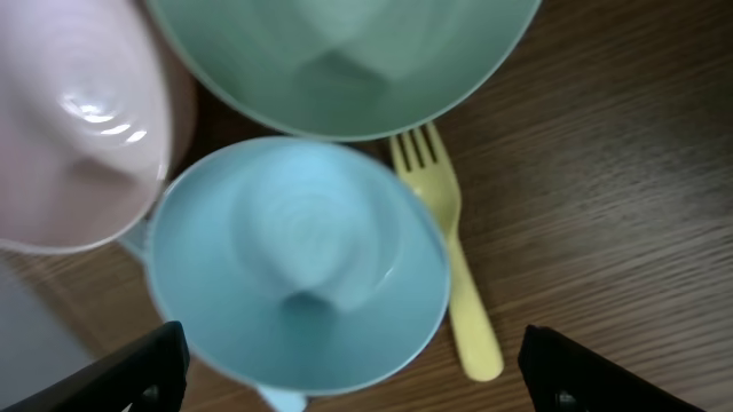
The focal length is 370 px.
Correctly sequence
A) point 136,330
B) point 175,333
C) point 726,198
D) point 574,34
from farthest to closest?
point 136,330, point 726,198, point 574,34, point 175,333

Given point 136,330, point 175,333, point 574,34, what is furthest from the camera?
point 136,330

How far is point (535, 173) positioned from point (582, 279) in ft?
0.225

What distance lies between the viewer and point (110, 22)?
15.3cm

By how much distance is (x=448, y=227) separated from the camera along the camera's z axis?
0.182 metres

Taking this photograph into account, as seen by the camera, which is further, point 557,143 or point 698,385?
point 698,385

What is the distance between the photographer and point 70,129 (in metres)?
0.172

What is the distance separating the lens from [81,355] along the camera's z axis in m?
0.225

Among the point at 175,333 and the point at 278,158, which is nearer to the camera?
the point at 175,333

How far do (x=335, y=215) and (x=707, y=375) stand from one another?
0.240 meters

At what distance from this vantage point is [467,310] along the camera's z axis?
0.201 metres

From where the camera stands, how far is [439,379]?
0.226 meters

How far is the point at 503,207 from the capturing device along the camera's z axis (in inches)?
7.16

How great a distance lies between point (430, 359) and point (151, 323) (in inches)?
6.47

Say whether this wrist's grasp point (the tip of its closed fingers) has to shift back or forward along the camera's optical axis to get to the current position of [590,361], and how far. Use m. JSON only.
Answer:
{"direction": "back", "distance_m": 0.024}

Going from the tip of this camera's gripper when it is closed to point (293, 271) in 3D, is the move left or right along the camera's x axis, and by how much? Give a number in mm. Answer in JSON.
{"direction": "left", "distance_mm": 36}

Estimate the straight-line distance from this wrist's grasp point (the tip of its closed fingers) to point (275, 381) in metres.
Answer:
0.091

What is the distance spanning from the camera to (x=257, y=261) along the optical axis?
18.7cm

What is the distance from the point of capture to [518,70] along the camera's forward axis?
0.518 ft

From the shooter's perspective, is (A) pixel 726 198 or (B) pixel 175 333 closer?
(B) pixel 175 333

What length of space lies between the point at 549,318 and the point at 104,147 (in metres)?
0.246

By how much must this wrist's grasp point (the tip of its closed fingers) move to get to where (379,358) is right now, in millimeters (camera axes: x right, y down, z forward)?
(8, 35, 73)

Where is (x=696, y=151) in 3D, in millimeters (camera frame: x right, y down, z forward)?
(153, -24, 169)

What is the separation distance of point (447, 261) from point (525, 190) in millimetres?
60

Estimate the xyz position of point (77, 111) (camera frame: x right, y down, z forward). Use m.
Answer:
(-0.131, -0.043, 0.168)

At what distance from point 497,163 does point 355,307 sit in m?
0.101

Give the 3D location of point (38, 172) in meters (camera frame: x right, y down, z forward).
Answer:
(-0.159, -0.016, 0.181)
